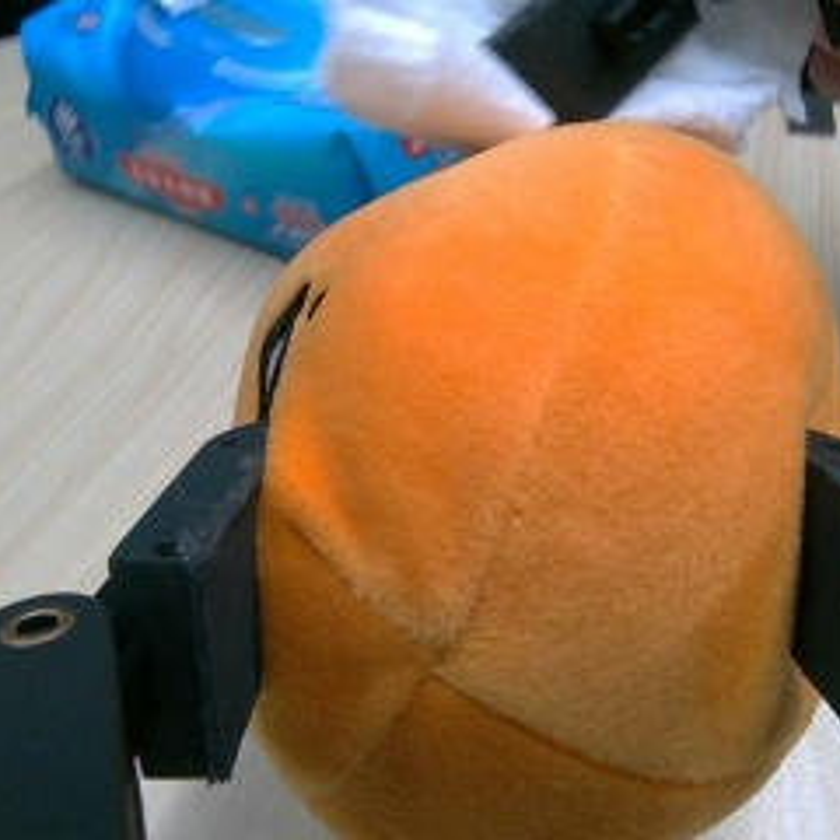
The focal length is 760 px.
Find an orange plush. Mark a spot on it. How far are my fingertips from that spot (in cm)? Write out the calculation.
Where the fingertips would meet: pixel (519, 470), depth ≈ 11.4 cm
Orange plush: pixel (544, 358), depth ≈ 7.2 cm
Forward = object depth − fingertip depth = 7.2 − 11.4 = -4.2 cm
Right of the fingertips ≈ -0.1 cm
Down from the fingertips ≈ -1.3 cm
Straight-line distance = √(forward² + right² + down²) = √((-4.2)² + (-0.1)² + (-1.3)²) = 4.4 cm
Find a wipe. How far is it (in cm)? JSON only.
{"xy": [414, 78], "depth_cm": 11.8}
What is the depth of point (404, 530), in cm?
7.3
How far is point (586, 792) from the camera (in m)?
0.073
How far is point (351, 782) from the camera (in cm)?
7.9
